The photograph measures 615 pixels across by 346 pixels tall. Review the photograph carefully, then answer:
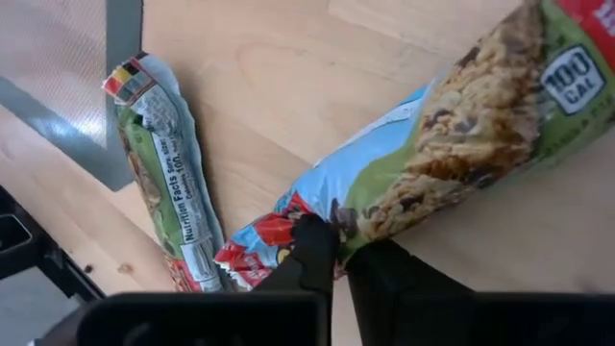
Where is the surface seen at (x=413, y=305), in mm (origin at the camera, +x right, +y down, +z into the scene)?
(17, 21, 50)

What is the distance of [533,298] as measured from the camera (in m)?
0.03

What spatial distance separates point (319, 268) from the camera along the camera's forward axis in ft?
0.22

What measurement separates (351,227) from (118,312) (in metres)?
0.06

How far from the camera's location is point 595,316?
3.4 cm

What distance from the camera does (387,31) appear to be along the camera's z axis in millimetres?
88

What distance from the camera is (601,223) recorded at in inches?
3.07

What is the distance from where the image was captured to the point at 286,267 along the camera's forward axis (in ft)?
0.22

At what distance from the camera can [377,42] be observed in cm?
9.0

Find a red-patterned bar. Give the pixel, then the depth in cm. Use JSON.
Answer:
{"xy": [422, 173], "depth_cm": 7.6}

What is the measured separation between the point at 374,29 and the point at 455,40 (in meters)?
0.02

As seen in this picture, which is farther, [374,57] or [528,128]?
[374,57]

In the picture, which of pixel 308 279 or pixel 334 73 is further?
pixel 334 73

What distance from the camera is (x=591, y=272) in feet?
0.27

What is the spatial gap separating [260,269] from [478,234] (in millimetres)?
73

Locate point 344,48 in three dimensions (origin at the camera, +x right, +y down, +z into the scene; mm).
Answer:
(10, -38, 93)

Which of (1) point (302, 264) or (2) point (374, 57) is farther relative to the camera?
(2) point (374, 57)
